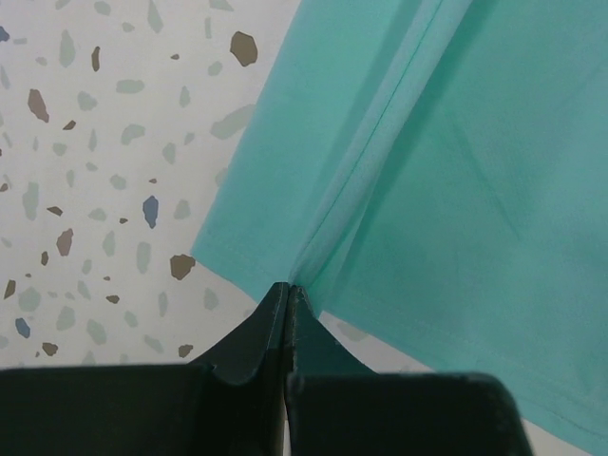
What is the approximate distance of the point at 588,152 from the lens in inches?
6.60

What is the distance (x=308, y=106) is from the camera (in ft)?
0.640

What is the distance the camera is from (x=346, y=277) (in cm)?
20.3

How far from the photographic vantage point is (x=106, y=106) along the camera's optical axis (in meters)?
0.224

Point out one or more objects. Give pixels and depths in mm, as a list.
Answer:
- teal-green fabric (447, 171): 184 mm

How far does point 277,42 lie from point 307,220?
9.6cm

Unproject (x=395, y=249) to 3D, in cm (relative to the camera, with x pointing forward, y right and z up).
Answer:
(19.5, 4.5, -1.0)

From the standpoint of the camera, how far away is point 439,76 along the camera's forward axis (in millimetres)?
178

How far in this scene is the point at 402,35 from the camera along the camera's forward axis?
178mm

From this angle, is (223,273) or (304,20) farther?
(223,273)

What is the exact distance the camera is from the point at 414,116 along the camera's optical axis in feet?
0.603

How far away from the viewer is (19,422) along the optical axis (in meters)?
0.031

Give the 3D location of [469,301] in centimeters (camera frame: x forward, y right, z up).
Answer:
(19.1, 8.3, -3.6)

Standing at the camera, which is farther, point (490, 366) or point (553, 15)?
point (490, 366)

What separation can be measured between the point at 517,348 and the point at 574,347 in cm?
2.6

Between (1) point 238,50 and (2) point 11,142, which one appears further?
(2) point 11,142

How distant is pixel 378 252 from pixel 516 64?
0.110 metres

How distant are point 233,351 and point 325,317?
134mm
